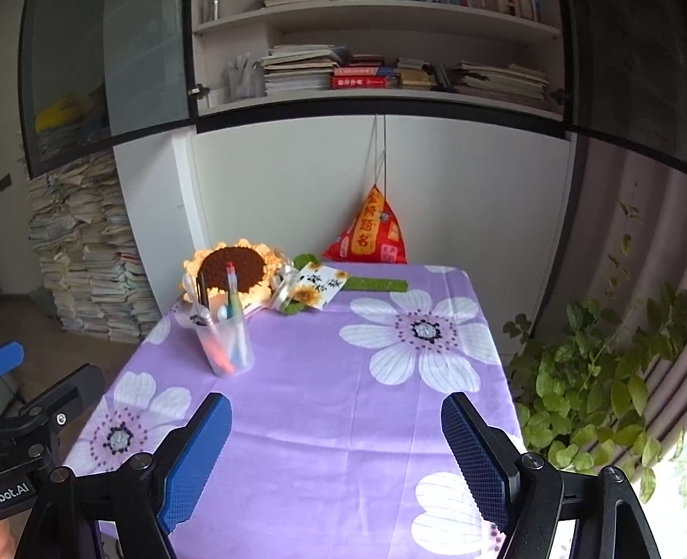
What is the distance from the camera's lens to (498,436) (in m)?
0.083

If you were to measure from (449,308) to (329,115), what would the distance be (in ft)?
1.758

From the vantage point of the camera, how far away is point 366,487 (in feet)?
0.885

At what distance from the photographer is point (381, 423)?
341 millimetres

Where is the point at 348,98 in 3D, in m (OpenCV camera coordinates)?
(0.015, -0.449, 0.697)

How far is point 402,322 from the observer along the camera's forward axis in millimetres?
501

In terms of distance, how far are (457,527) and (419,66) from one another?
1.028m

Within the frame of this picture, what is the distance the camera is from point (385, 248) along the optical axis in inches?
27.38

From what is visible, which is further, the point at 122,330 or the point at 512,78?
the point at 122,330

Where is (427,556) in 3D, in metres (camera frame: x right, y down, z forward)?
(0.079, 0.247, 0.198)

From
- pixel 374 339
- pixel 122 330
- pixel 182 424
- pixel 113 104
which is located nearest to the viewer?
pixel 182 424

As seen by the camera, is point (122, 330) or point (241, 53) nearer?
point (241, 53)

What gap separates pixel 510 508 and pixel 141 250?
108.4 cm

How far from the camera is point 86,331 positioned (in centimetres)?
125.0

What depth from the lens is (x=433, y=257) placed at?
873mm

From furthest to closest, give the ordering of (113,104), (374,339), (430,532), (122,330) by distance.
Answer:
1. (122,330)
2. (113,104)
3. (374,339)
4. (430,532)

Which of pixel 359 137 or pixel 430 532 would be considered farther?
pixel 359 137

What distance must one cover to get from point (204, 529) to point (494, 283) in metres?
0.933

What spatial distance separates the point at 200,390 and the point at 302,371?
146 mm

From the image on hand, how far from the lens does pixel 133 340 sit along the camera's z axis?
1.210 metres

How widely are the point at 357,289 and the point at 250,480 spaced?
1.246 feet

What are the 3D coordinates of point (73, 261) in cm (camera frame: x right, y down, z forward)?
(-120.6, -11.9, 104.7)

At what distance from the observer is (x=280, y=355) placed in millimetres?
444
